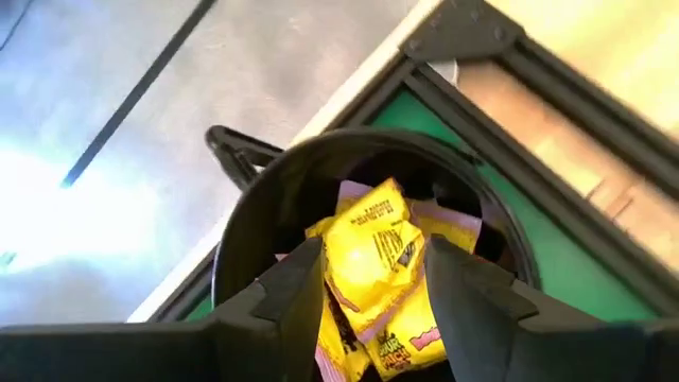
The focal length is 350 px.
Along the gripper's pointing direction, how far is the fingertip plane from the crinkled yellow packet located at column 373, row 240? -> Still 2.3 inches.
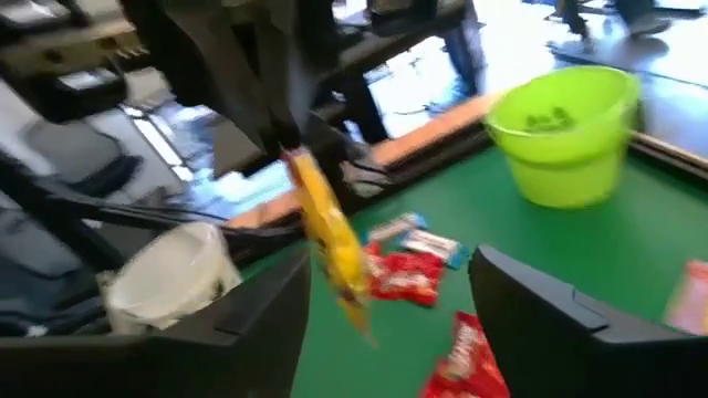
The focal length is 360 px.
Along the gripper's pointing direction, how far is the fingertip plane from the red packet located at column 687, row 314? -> Still 5.6 inches.
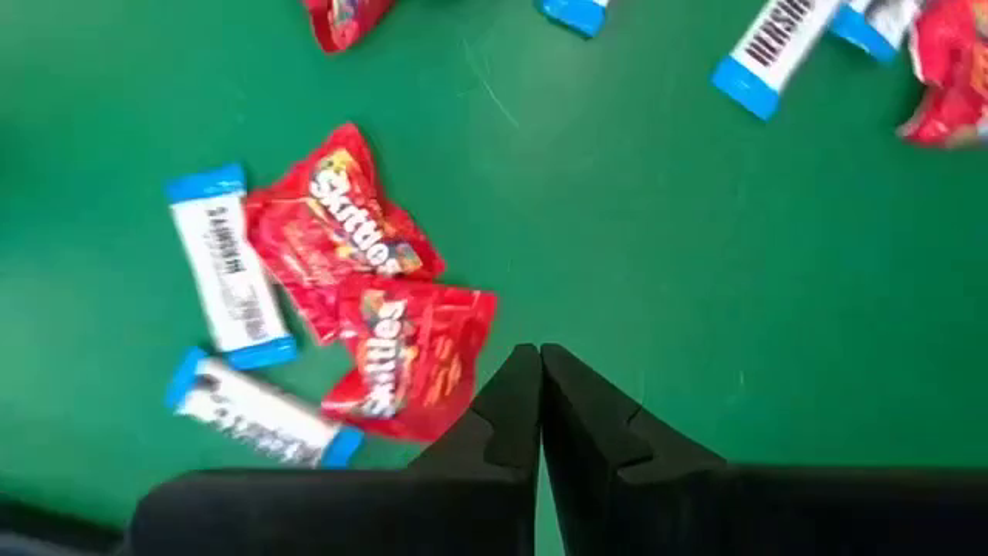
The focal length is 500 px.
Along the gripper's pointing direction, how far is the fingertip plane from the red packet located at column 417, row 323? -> Still 4.8 inches.
